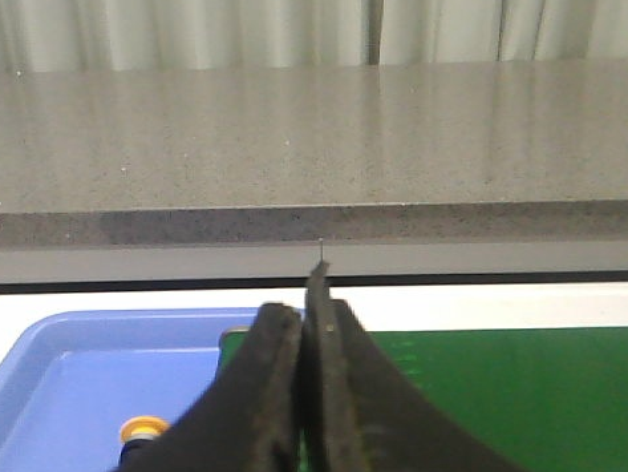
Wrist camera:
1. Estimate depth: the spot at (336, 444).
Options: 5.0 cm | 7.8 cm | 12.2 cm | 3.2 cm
7.8 cm
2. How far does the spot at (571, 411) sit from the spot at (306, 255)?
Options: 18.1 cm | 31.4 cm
31.4 cm
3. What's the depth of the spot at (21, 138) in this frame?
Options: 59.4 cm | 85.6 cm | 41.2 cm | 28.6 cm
85.6 cm
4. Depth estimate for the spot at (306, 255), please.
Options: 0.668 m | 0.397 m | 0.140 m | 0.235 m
0.668 m
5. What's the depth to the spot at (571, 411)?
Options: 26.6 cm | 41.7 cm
41.7 cm
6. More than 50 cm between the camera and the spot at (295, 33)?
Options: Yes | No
Yes
